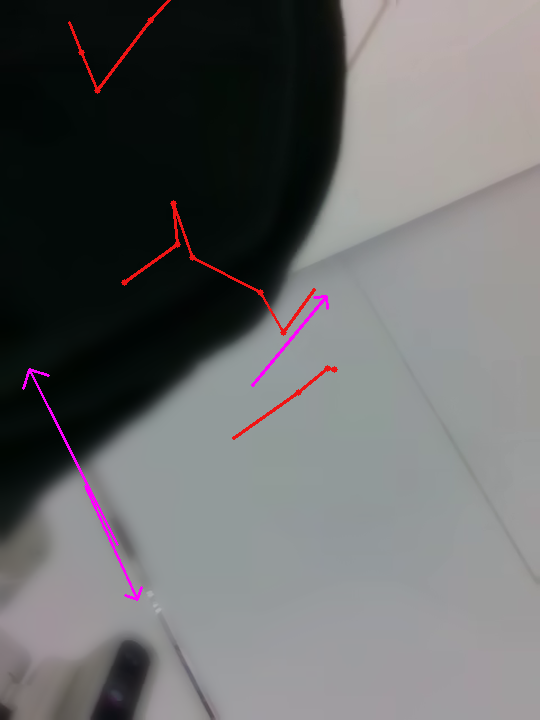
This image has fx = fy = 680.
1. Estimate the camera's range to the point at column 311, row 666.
From the lens, the point at column 311, row 666 is about 69 centimeters away.
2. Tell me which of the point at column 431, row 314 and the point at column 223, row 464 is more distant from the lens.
Of the point at column 431, row 314 and the point at column 223, row 464, the camera is farther from the point at column 431, row 314.
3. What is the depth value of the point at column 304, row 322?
The estimated depth of the point at column 304, row 322 from the camera is 80 centimeters.
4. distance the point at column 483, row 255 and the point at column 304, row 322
The Euclidean distance from the point at column 483, row 255 to the point at column 304, row 322 measures 27 centimeters.
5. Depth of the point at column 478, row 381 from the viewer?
The distance from the camera to the point at column 478, row 381 is 83 centimeters.
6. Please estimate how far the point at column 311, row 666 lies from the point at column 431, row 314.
Going straight from the point at column 311, row 666 to the point at column 431, row 314 covers 42 centimeters.
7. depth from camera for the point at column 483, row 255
In this image, the depth of the point at column 483, row 255 is roughly 89 centimeters.
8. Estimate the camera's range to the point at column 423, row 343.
Judging by eye, the point at column 423, row 343 is 83 centimeters from the camera.
